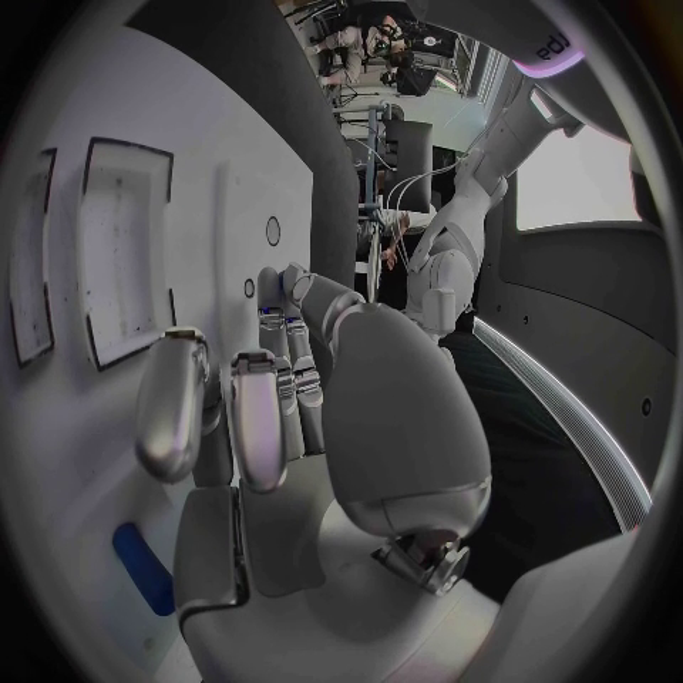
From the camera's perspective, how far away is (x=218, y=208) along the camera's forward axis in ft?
0.333

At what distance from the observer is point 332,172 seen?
1.037 ft

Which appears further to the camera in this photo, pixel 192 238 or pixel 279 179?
pixel 279 179

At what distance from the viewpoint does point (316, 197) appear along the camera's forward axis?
270 mm

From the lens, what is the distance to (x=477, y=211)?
0.280 m

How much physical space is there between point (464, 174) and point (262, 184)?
1.412 feet

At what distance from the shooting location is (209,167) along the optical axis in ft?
0.285

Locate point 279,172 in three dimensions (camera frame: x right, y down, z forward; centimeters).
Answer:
(-5.7, -13.5, 16.0)

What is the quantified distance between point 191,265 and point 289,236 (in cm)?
12.3

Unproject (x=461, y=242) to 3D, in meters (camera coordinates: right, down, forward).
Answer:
(0.202, -0.127, 0.256)

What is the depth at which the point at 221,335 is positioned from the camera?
0.124 metres

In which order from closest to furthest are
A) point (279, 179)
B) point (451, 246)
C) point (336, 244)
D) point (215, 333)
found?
point (215, 333) < point (279, 179) < point (451, 246) < point (336, 244)

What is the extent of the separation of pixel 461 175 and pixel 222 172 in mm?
469

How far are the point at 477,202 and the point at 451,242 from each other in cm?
14.0

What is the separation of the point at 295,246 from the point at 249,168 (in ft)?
0.323

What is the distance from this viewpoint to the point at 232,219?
0.112m

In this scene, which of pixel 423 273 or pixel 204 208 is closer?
pixel 204 208

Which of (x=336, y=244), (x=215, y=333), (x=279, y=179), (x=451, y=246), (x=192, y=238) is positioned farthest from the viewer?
(x=336, y=244)

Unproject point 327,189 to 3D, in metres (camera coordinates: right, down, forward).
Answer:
(-0.016, -0.220, 0.309)

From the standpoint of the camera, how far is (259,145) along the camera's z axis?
0.125 meters

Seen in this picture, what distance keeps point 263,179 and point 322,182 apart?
17.7 centimetres

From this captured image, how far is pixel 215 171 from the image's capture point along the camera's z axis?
9.2 cm

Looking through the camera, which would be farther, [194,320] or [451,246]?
[451,246]
